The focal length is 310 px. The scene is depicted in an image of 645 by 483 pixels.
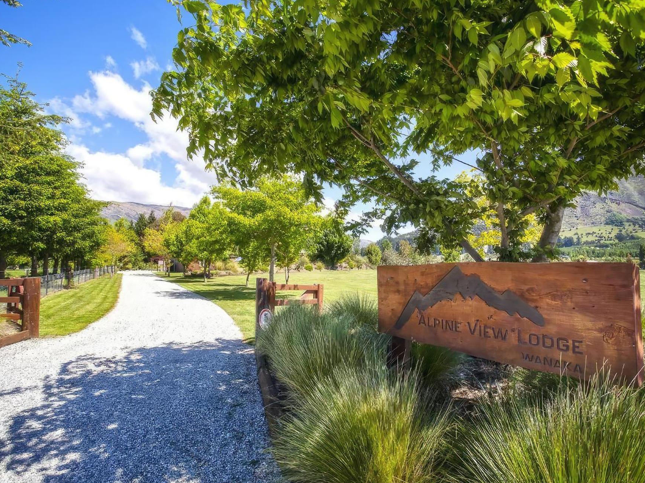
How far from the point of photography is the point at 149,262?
74735mm

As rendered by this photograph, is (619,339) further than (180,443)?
No

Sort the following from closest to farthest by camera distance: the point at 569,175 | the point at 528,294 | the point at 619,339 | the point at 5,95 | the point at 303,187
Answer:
the point at 619,339 → the point at 528,294 → the point at 569,175 → the point at 303,187 → the point at 5,95

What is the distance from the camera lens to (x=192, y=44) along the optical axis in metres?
2.66

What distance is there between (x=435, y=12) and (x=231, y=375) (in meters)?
5.51

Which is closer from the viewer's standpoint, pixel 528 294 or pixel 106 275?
pixel 528 294

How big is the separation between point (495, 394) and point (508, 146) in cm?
283

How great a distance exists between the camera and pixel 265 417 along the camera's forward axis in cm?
387

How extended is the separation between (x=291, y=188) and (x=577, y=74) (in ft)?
54.8

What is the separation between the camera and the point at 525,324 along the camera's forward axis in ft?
8.06

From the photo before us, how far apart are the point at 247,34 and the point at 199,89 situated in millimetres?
1354

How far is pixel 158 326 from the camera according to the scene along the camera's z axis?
9580mm

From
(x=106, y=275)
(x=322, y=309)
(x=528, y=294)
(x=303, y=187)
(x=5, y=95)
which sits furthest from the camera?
(x=106, y=275)

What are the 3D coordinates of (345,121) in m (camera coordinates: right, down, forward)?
(0.23, -1.15, 3.02)

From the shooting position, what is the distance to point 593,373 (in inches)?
81.2

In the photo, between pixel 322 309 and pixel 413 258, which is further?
pixel 413 258

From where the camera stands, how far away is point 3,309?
27.1 feet

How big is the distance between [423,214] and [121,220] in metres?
71.6

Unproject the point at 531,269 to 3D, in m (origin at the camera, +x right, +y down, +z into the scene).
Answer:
(1.69, 0.23, 2.43)

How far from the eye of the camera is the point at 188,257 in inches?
1376

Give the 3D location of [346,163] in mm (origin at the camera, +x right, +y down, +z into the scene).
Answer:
(340, -1067, 4290)

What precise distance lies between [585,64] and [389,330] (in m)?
3.27

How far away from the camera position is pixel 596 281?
6.74 feet
